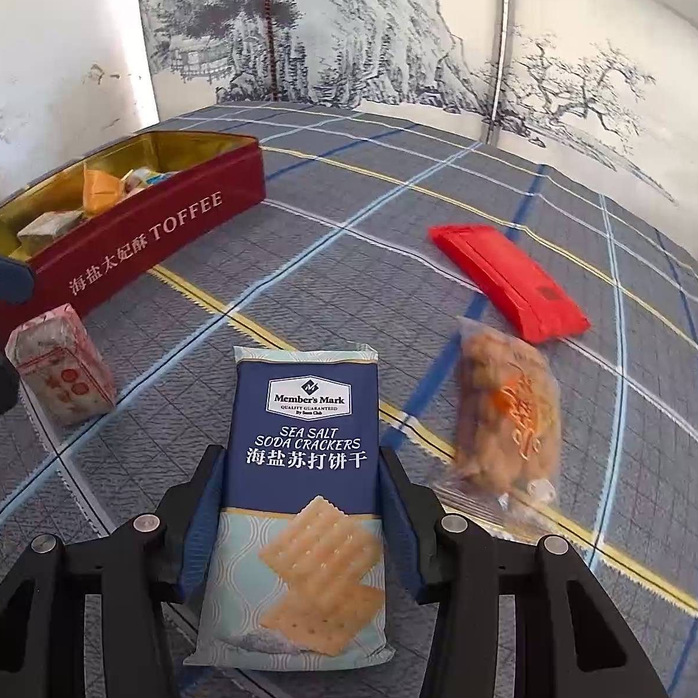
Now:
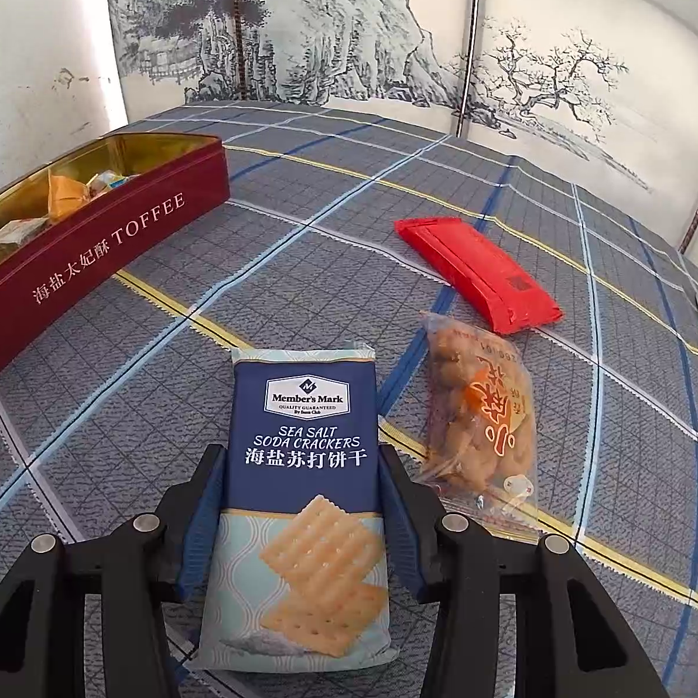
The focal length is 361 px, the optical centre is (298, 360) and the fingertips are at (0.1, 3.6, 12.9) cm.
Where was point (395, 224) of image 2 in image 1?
[429, 230]
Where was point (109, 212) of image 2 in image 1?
[146, 208]
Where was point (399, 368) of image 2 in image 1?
[432, 372]
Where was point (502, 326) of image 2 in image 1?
[531, 334]
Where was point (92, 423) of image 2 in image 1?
[127, 414]
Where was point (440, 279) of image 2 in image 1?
[472, 286]
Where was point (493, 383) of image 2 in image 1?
[522, 389]
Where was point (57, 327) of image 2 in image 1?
[92, 318]
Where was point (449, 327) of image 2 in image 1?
[482, 333]
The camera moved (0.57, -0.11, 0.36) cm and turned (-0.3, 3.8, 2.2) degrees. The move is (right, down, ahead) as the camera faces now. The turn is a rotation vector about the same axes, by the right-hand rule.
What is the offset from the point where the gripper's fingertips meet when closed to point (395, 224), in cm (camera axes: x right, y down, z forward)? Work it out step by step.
In image 1: (429, 230)
Lens distortion: too large to triangulate
Estimated depth ≈ 22.1 cm
Right of the camera ≈ 6.4 cm
Down from the camera ≈ -9.0 cm
From the fingertips = (right, down, depth) − fingertips = (6.4, -9.0, 22.1) − (0.1, 3.6, 12.9) = (6.3, -12.6, 9.2) cm
If I closed now, would that point be between the fingertips? no
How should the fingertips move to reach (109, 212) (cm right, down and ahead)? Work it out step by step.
In image 1: (146, 208)
Lens distortion: too large to triangulate
Estimated depth ≈ 17.9 cm
Right of the camera ≈ -11.1 cm
Down from the camera ≈ -8.7 cm
From the fingertips = (right, down, depth) − fingertips = (-11.1, -8.7, 17.9) − (0.1, 3.6, 12.9) = (-11.2, -12.3, 5.0) cm
If I closed now, would that point be between the fingertips? no
